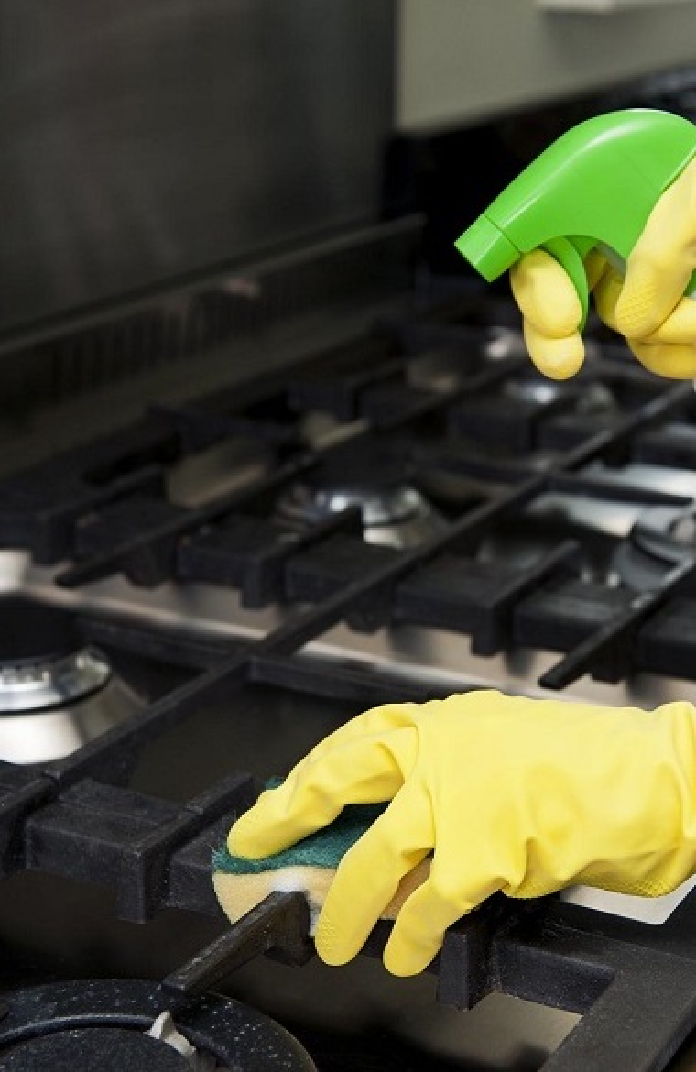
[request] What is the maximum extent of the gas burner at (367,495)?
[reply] 0.1 m
